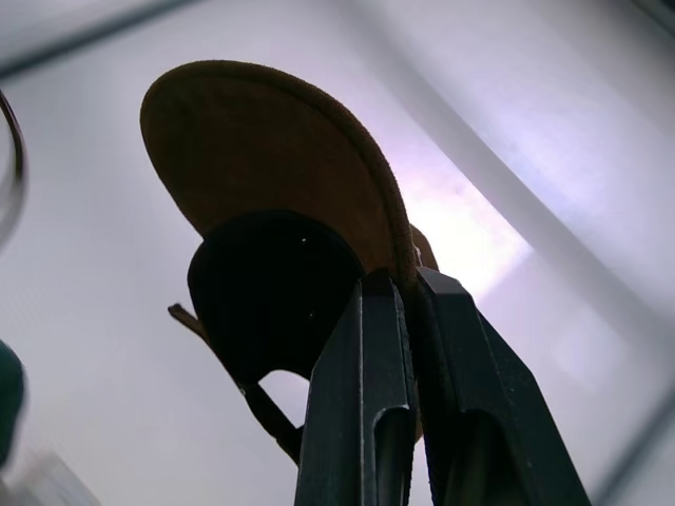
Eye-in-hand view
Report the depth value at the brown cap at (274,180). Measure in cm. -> about 13 cm
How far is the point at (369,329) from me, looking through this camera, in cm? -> about 7 cm
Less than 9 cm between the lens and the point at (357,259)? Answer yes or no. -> no
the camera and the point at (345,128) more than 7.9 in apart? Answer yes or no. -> no
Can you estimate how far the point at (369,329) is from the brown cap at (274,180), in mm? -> about 76 mm
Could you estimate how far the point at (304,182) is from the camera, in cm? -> about 13 cm
